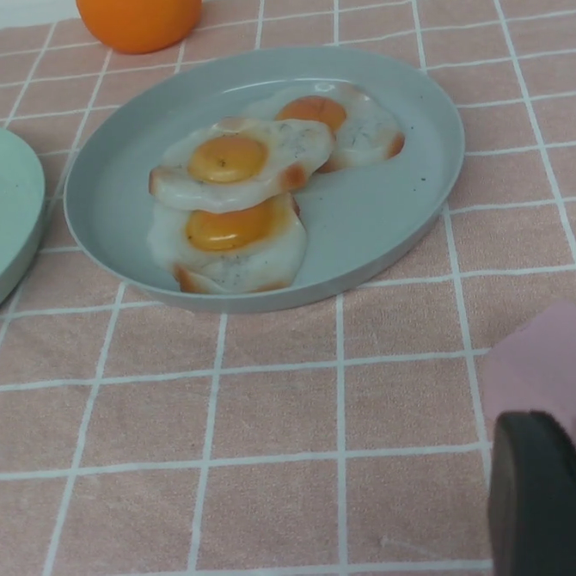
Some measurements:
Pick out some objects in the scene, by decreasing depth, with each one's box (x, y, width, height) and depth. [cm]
1. fried egg: [242, 83, 163, 90], 37.8 cm
2. fried egg: [149, 117, 185, 96], 35.5 cm
3. gray plate: [64, 47, 400, 266], 34.4 cm
4. fried egg: [147, 193, 160, 101], 33.3 cm

